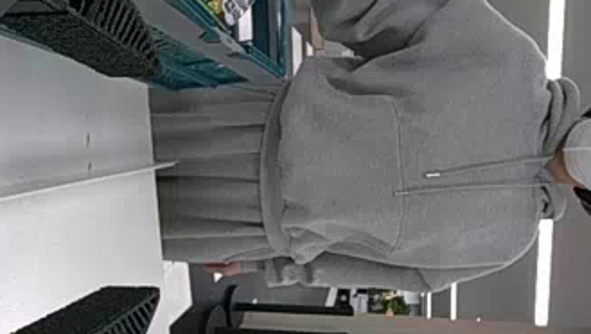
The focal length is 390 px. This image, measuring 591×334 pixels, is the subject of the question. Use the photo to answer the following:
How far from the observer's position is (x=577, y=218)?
3140 millimetres

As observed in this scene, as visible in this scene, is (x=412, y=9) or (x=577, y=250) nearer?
(x=412, y=9)

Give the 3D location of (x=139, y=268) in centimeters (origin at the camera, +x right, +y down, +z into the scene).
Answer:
(-23.2, 15.2, 57.8)

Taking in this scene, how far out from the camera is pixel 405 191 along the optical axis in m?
0.602

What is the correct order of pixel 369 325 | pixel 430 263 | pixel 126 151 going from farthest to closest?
1. pixel 369 325
2. pixel 430 263
3. pixel 126 151

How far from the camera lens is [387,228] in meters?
0.612

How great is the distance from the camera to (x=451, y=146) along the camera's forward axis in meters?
0.599

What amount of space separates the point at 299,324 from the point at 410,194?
105.64 inches

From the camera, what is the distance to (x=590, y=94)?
2976mm

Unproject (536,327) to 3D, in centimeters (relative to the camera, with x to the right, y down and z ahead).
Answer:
(170.7, 114.2, 266.3)

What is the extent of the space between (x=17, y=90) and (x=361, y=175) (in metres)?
0.451

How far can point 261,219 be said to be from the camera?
0.676 meters

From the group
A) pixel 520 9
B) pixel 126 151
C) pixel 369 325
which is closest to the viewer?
pixel 126 151

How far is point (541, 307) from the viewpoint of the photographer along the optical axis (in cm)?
370.8

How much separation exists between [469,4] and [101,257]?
656 millimetres

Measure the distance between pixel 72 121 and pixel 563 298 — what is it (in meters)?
4.077

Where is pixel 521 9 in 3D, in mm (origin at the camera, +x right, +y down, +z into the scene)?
(2562, -1781, 4386)

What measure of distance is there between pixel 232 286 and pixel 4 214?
2.598 metres

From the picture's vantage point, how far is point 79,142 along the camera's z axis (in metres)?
0.480

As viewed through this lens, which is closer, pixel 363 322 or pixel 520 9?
pixel 363 322

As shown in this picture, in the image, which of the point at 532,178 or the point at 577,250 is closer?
the point at 532,178

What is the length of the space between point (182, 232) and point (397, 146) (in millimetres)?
404

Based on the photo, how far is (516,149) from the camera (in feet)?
1.964
